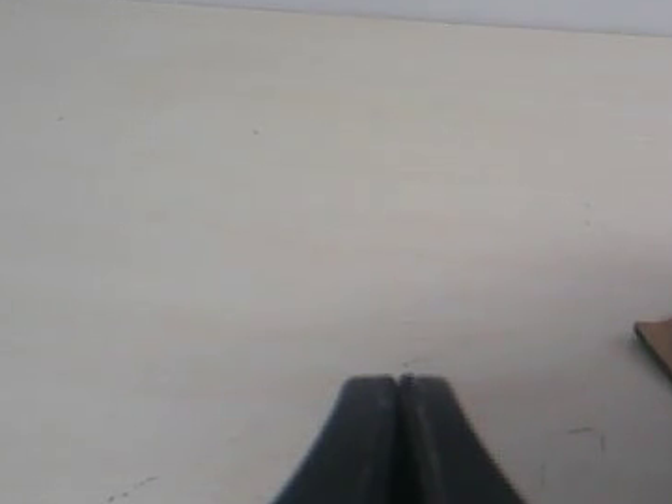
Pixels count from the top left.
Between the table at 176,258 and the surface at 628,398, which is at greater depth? the table at 176,258
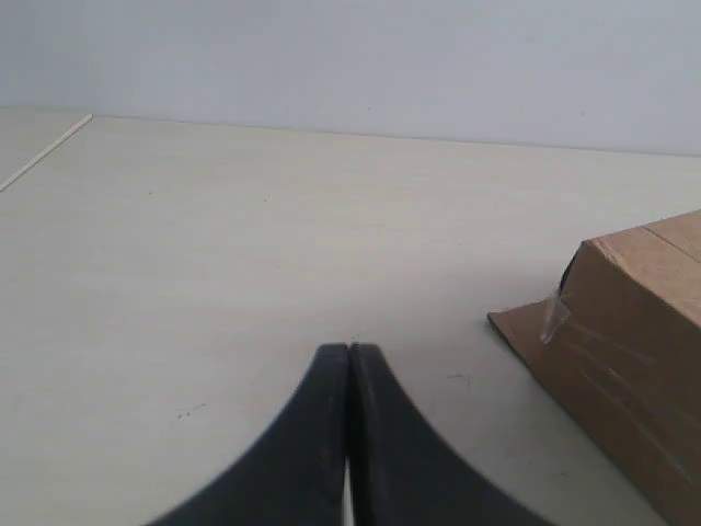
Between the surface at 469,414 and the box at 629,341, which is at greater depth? the surface at 469,414
